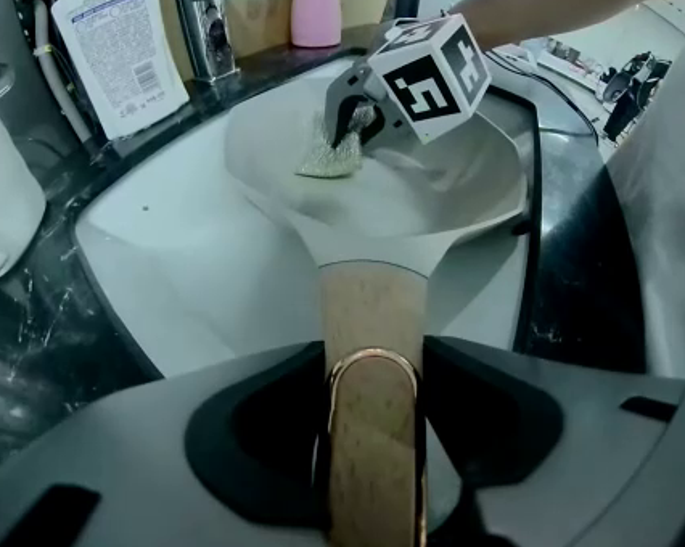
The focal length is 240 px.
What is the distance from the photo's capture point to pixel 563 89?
0.284 m

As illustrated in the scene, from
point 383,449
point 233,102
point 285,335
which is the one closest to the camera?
point 383,449

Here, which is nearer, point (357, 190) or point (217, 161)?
point (217, 161)

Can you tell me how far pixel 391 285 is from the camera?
0.388ft

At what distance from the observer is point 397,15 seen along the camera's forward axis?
89.8cm

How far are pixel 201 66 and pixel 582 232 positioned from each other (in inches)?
16.00

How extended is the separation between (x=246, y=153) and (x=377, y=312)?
0.200 metres

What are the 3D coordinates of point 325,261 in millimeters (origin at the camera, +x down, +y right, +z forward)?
(-6, -9, 124)

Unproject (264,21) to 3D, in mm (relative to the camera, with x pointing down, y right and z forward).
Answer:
(-369, -131, 242)

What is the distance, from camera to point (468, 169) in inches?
9.91

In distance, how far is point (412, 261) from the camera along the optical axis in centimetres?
12.4

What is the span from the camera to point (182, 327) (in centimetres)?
16.7

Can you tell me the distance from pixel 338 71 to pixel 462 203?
0.270m

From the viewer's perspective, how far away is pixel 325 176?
0.912 ft

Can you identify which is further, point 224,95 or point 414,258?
point 224,95

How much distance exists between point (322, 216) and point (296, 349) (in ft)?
0.606

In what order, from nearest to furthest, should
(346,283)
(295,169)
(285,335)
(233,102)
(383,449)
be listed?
(383,449), (346,283), (285,335), (233,102), (295,169)

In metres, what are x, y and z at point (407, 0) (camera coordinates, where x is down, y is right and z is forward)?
(-1.564, 0.349, 0.839)

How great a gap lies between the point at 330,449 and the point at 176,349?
136 mm

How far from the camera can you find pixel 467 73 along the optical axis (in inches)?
4.99

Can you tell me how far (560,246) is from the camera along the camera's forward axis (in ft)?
0.390

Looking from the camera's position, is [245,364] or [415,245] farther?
[415,245]

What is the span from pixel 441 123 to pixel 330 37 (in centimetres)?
29.2
